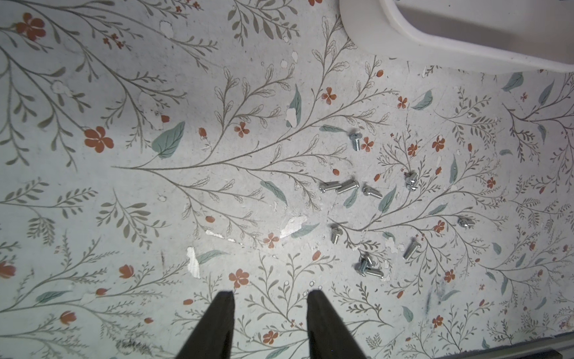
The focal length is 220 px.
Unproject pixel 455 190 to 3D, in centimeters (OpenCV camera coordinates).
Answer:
(19.9, 1.2, 27.7)

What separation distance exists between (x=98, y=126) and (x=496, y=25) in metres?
0.384

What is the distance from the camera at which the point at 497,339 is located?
1.186 ft

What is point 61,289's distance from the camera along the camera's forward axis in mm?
169

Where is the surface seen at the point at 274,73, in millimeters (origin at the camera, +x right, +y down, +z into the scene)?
(-12, -85, 190)

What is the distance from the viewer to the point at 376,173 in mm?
239

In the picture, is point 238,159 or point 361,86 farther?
point 361,86

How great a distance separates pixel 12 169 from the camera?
14.6cm

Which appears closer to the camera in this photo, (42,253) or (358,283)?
(42,253)

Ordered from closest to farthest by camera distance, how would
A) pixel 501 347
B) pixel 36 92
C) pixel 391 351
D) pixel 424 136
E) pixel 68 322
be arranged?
pixel 36 92 < pixel 68 322 < pixel 424 136 < pixel 391 351 < pixel 501 347

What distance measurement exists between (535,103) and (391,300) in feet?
0.931

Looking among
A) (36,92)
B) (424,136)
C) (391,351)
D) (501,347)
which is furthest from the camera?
(501,347)

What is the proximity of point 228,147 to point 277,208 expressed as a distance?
0.070 meters

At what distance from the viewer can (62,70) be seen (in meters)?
0.145

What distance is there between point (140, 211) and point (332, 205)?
6.80 inches

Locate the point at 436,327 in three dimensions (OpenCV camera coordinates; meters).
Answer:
(0.199, 0.186, 0.314)

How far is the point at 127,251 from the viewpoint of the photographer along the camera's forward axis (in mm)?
179

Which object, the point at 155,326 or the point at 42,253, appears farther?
the point at 155,326

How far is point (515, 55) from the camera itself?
0.177 meters

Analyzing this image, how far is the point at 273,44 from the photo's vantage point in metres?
0.185

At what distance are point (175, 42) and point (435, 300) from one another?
39.3cm

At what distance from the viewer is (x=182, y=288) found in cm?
19.8

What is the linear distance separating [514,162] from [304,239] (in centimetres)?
28.6
